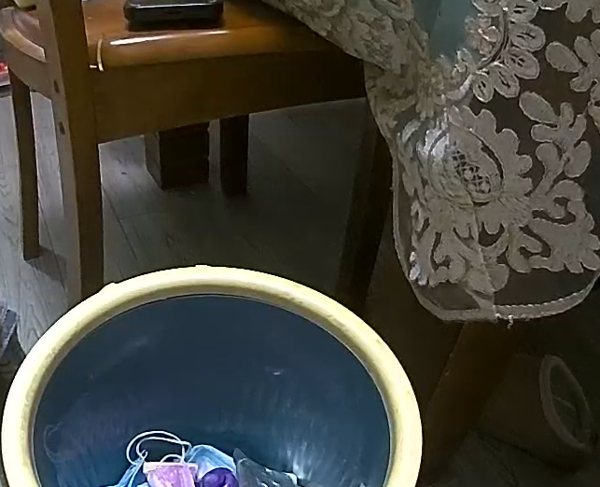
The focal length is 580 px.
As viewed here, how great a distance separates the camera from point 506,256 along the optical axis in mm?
350

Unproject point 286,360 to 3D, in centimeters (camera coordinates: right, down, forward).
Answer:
(-1.0, 9.3, 45.4)

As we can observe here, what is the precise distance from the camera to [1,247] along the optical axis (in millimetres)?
847

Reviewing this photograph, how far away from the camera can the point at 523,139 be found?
304mm

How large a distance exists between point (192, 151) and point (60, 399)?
2.292 ft

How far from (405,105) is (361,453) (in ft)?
0.833

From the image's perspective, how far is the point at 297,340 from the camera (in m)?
0.437

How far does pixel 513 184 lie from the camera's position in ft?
1.053

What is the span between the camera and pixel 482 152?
0.321 m

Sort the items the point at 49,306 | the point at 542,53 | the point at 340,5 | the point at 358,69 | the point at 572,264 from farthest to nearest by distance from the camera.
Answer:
the point at 49,306
the point at 358,69
the point at 340,5
the point at 572,264
the point at 542,53

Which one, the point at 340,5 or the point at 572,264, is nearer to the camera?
the point at 572,264

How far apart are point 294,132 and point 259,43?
0.807 m

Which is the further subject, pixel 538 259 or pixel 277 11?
pixel 277 11

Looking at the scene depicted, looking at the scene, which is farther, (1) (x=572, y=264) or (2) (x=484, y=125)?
(1) (x=572, y=264)

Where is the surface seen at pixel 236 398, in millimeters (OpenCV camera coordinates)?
(-55, 137, 492)

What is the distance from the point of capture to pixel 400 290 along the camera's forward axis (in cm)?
45.6

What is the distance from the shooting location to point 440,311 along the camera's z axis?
40.5 centimetres

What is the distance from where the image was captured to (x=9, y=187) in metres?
0.991

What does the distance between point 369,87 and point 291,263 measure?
1.498ft

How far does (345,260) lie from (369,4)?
1.397 feet

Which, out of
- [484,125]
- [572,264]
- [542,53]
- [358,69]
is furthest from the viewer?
[358,69]

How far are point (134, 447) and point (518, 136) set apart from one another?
401 mm

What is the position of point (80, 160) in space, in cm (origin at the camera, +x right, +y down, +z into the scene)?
(-18.0, -7.5, 45.6)
